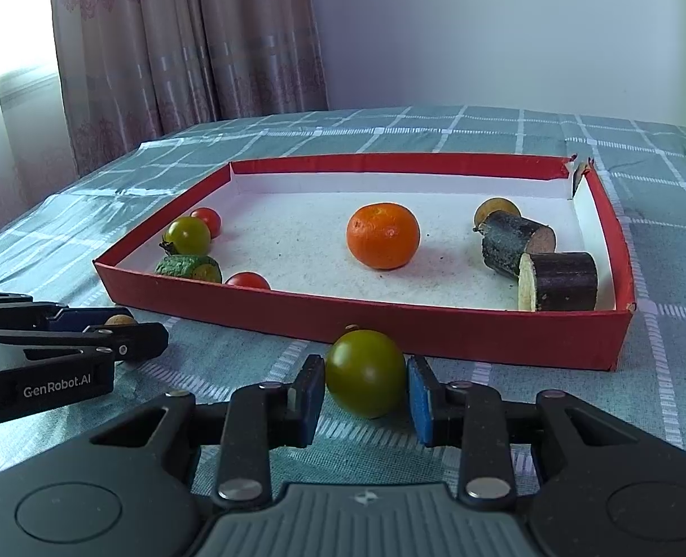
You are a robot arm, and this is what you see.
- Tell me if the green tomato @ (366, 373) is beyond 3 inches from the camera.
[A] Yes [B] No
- [A] Yes
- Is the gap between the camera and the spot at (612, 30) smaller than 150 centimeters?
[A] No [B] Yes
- [B] Yes
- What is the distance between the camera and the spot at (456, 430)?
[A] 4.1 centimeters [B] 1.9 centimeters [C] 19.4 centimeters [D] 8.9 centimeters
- [D] 8.9 centimeters
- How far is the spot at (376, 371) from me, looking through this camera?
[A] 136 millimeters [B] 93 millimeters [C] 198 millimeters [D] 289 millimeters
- [A] 136 millimeters
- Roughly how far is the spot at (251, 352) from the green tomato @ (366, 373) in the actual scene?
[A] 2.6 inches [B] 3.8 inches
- [B] 3.8 inches
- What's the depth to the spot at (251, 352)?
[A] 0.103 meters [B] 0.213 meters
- [B] 0.213 meters
